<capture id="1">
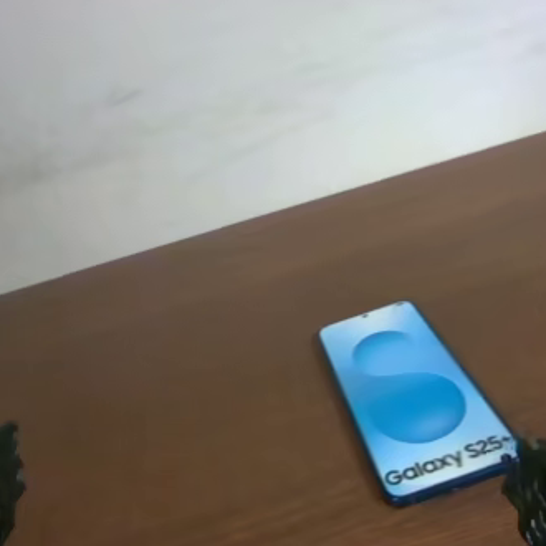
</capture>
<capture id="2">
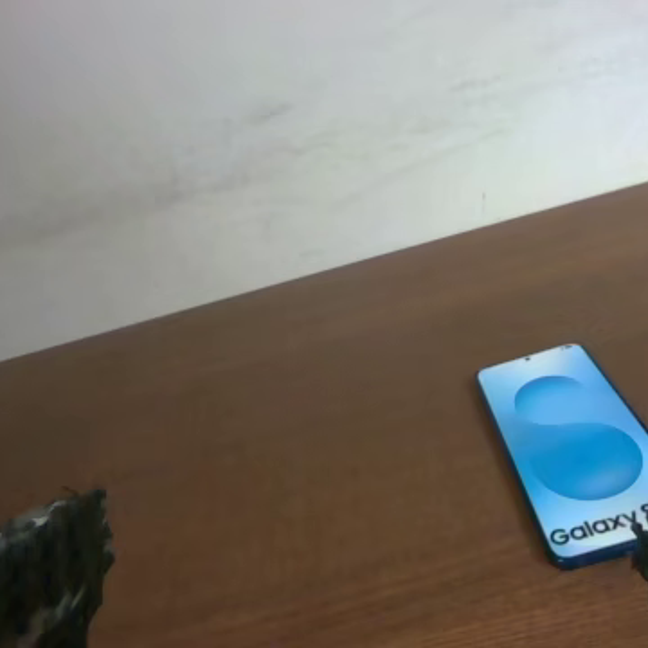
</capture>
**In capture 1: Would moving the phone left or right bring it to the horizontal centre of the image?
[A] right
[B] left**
B

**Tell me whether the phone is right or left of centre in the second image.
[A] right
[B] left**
A

